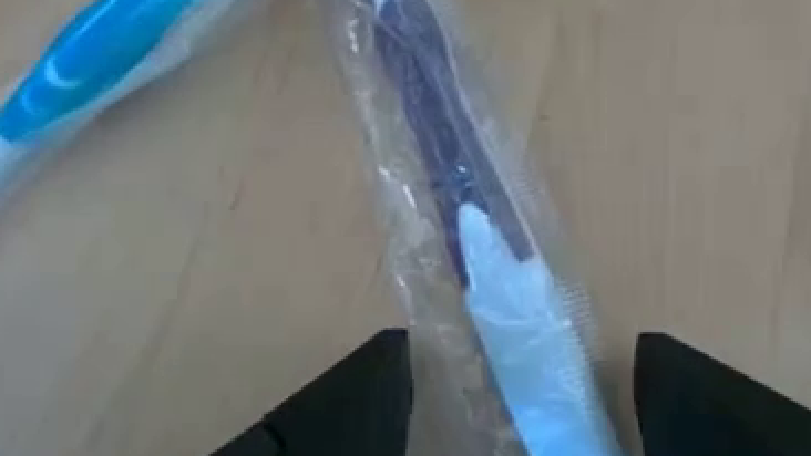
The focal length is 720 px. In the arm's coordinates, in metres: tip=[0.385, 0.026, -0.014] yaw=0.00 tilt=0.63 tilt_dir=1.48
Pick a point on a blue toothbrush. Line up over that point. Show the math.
Blue toothbrush: at (120, 36)
Going straight down, the gripper lands at: (531, 365)
Gap right in the picture ≈ -0.061 m
Gap up in the picture ≈ 0.045 m
Picture right, in the arm's axes = (cos(yaw), sin(yaw)) = (cos(0.00), sin(0.00)) = (1.000, 0.000)
Picture up, in the arm's axes = (-sin(yaw), cos(yaw)) = (0.000, 1.000)
Move = gap right × picture right + gap up × picture up = -0.061 × (1.000, 0.000) + 0.045 × (0.000, 1.000) = (-0.061, 0.045) m
New position = tip + move = (0.385, 0.026) + (-0.061, 0.045) = (0.324, 0.071) m
Distance to move = √((-0.061)² + 0.045²) = 0.076 m
Lined up before the move (within 0.02 m)? 0.076 ≥ 0.02, so no
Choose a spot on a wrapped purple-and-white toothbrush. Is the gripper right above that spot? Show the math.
Wrapped purple-and-white toothbrush: at (488, 311)
Going straight down, the gripper lands at: (531, 365)
Gap right in the picture ≈ -0.006 m
Gap up in the picture ≈ 0.007 m
Picture right, in the arm's axes = (cos(yaw), sin(yaw)) = (cos(0.00), sin(0.00)) = (1.000, 0.000)
Picture up, in the arm's axes = (-sin(yaw), cos(yaw)) = (0.000, 1.000)
Move = gap right × picture right + gap up × picture up = -0.006 × (1.000, 0.000) + 0.007 × (0.000, 1.000) = (-0.006, 0.007) m
New position = tip + move = (0.385, 0.026) + (-0.006, 0.007) = (0.379, 0.033) m
Distance to move = √((-0.006)² + 0.007²) = 0.009 m
Lined up (within 0.02 m)? 0.009 < 0.02, so yes
